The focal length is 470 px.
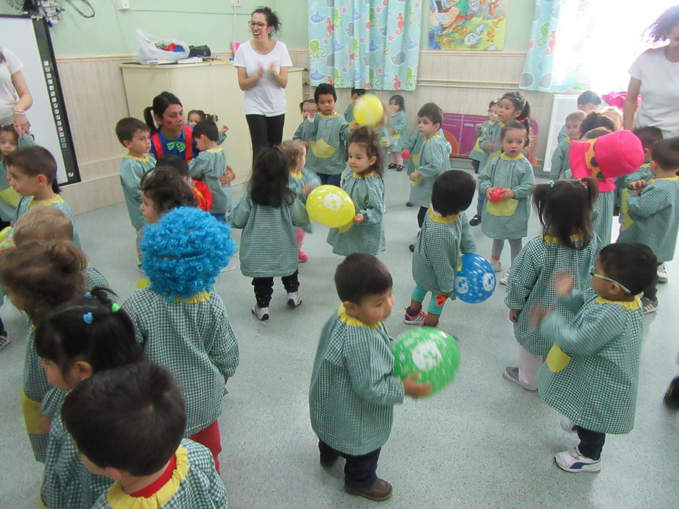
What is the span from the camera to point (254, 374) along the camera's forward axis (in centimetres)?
209

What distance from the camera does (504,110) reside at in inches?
131

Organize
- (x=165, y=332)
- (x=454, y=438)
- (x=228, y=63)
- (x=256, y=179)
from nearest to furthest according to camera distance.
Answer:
1. (x=165, y=332)
2. (x=454, y=438)
3. (x=256, y=179)
4. (x=228, y=63)

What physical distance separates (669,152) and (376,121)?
169 cm

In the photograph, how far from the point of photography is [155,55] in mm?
4027

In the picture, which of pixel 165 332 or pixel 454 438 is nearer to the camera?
pixel 165 332

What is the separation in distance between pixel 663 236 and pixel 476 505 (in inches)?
69.8

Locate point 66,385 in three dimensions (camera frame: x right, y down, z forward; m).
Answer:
(-0.59, 0.28, 1.02)

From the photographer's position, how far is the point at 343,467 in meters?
1.62

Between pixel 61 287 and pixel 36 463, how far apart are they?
0.84 meters

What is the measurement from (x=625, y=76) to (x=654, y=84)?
2107 mm

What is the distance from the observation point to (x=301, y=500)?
4.95 ft

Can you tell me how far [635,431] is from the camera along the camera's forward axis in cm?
178

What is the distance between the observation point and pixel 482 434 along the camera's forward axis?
176 cm

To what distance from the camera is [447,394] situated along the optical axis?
196 centimetres

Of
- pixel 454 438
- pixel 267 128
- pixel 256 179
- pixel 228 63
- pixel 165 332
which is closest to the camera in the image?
pixel 165 332

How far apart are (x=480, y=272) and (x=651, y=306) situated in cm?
123

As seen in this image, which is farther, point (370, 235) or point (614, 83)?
point (614, 83)

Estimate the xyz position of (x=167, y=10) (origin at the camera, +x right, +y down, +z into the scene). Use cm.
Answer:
(-161, -227, 439)

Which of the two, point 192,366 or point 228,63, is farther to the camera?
point 228,63

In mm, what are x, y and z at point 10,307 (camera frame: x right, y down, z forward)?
(-1802, 288, 2584)

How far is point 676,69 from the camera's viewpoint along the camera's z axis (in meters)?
2.61

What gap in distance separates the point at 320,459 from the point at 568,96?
4359 millimetres
